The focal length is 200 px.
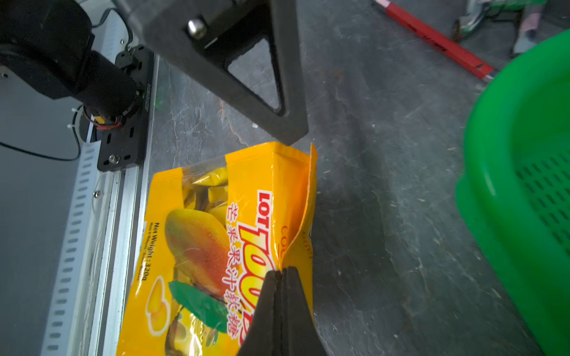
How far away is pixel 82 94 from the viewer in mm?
237

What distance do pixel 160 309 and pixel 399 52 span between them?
0.302 metres

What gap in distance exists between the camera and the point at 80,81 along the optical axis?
22.5 centimetres

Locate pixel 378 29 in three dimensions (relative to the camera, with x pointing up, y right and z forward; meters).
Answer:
(0.158, 0.116, 0.235)

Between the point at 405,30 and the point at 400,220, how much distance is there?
0.654ft

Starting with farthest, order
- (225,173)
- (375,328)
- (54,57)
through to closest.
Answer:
(54,57) > (375,328) > (225,173)

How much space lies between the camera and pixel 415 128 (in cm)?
19.5

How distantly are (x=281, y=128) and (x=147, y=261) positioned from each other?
0.123 metres

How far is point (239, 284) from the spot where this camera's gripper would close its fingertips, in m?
0.021

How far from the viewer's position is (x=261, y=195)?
101mm

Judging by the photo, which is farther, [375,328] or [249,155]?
[375,328]

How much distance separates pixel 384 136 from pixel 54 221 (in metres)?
0.445

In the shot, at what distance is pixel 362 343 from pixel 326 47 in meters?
0.286

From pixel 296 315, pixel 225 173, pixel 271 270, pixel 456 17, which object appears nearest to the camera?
pixel 296 315

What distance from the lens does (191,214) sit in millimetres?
127

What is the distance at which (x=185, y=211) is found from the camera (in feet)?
0.425

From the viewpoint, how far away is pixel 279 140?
0.115m

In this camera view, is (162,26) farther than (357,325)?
No

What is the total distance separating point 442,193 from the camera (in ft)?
0.576

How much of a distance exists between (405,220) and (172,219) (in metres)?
0.189

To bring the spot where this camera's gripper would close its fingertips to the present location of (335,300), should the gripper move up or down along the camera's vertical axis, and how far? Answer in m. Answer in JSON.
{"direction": "down", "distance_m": 0.053}

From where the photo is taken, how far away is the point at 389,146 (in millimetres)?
197

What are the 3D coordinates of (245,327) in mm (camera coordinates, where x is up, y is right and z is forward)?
(-66, -16, 91)

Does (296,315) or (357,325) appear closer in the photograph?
(296,315)

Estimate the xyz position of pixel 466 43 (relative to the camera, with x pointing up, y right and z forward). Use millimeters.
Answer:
(124, 192, 205)

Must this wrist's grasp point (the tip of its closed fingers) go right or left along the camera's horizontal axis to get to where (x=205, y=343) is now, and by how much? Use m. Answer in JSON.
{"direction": "left", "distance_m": 0.039}

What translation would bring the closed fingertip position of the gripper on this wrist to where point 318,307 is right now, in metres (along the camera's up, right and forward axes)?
(-0.060, 0.033, 0.080)
